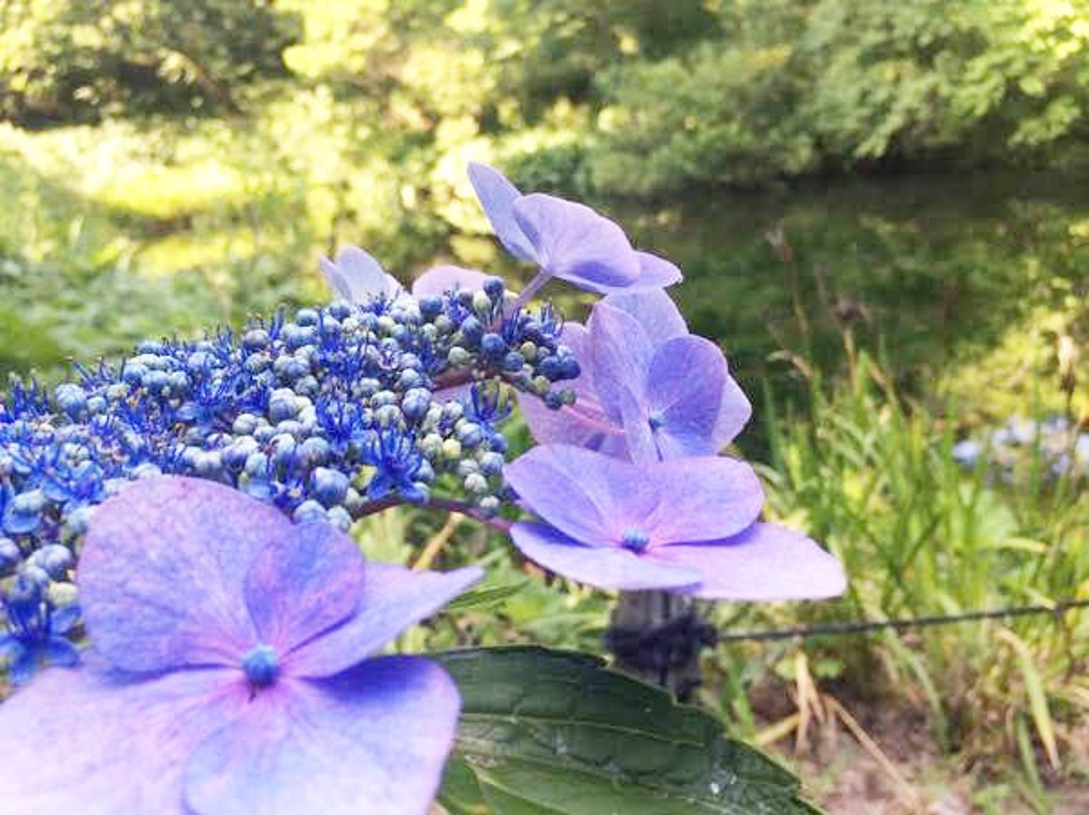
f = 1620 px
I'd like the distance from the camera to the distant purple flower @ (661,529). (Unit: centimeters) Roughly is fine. 18 centimeters
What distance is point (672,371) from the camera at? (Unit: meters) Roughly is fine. 0.21 meters
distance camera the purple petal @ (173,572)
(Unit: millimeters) 160 millimeters
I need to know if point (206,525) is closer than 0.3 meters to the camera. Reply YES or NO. YES
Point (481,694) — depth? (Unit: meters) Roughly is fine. 0.21 meters
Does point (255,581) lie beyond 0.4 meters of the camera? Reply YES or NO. NO
